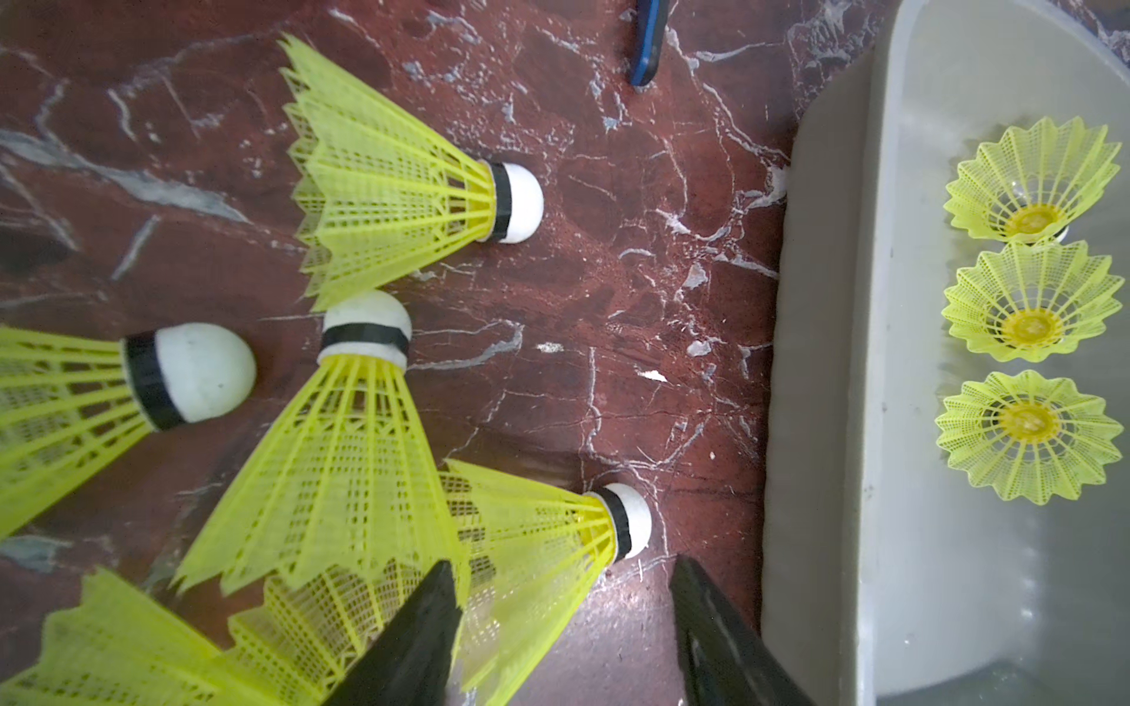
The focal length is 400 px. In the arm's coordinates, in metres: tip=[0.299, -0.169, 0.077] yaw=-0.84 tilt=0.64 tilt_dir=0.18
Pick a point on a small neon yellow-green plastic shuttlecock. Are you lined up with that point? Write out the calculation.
Small neon yellow-green plastic shuttlecock: pixel (1026, 432)
Going straight down, the gripper lands at: (535, 539)
Error right in the picture ≈ 0.295 m
Error up in the picture ≈ 0.013 m
Picture right, in the arm's axes = (cos(yaw), sin(yaw)) = (cos(-0.84), sin(-0.84)) = (0.667, -0.745)
Picture up, in the arm's axes = (-sin(yaw), cos(yaw)) = (0.745, 0.667)
Move = error right × picture right + error up × picture up = 0.295 × (0.667, -0.745) + 0.013 × (0.745, 0.667) = (0.206, -0.211) m
Target = tip + move = (0.299, -0.169) + (0.206, -0.211) = (0.505, -0.380) m
Length of the move = √(0.206² + (-0.211)²) = 0.295 m
Lined up (within 0.02 m)? 0.295 ≥ 0.02, so no
